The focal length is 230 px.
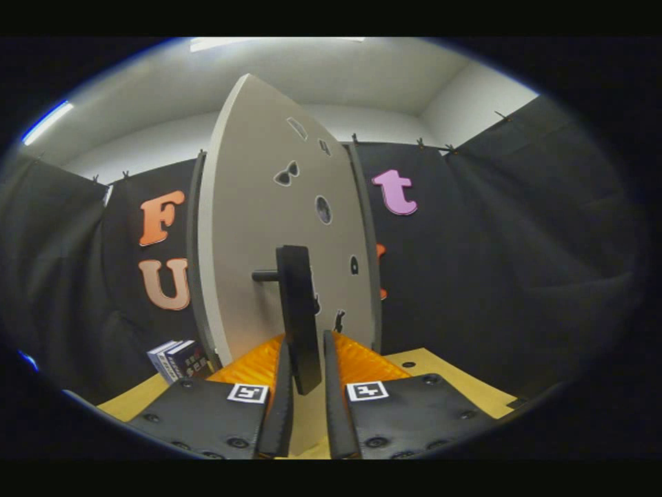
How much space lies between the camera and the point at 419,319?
936 millimetres

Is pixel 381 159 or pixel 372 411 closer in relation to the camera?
pixel 372 411

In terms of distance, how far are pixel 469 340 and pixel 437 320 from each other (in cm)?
27.5

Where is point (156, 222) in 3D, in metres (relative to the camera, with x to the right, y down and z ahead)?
(-0.814, -0.152, 0.825)

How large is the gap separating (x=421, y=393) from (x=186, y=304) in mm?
1008

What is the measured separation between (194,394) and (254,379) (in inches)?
1.21

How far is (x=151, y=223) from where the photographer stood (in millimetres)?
820

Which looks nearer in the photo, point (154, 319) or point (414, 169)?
point (154, 319)

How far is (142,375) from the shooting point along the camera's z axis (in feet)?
2.156

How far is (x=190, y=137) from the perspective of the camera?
1.320 metres

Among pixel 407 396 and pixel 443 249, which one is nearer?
pixel 407 396

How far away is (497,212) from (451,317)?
628 millimetres

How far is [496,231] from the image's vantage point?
89.2cm

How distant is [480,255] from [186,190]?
1.493m

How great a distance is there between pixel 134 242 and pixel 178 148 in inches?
39.92

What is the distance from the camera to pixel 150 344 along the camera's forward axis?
2.406 ft

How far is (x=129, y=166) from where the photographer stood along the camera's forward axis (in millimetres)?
1132

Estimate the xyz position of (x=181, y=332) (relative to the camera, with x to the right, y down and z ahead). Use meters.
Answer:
(-0.664, 0.429, 0.782)

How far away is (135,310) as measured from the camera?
74.2cm

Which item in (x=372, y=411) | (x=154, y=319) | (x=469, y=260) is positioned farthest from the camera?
(x=469, y=260)

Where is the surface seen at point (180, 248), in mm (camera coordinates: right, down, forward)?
(-651, -5, 826)

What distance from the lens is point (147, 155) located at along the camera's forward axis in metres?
1.195

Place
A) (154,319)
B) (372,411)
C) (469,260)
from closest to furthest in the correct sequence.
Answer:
1. (372,411)
2. (154,319)
3. (469,260)
